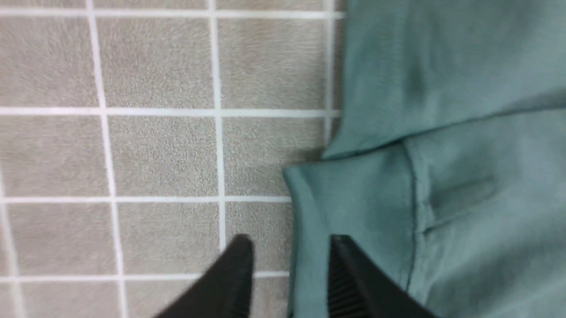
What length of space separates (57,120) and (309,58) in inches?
4.31

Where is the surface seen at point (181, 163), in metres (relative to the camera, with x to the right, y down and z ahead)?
(-0.046, 0.000, 0.177)

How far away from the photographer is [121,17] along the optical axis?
161 mm

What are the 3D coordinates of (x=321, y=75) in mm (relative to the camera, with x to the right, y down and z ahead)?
(15, -38, 171)

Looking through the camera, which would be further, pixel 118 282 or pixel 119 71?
pixel 118 282

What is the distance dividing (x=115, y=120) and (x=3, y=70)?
4.8 cm

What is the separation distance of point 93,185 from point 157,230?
0.113 feet

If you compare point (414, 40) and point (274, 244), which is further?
point (274, 244)

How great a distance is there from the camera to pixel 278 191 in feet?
0.600

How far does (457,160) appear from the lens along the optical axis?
0.603 feet

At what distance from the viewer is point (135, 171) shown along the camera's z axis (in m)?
0.177

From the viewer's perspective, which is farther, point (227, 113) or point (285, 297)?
point (285, 297)

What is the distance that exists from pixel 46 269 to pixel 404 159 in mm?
173

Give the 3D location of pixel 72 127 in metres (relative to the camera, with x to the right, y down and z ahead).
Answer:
(-0.090, -0.016, 0.171)

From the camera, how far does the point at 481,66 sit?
17.4cm

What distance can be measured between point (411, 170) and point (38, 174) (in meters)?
0.166

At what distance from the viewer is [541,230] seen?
19.7cm

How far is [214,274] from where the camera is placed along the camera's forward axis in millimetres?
91

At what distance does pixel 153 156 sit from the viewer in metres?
0.176

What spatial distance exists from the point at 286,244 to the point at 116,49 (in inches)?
4.45

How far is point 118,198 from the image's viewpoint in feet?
0.589
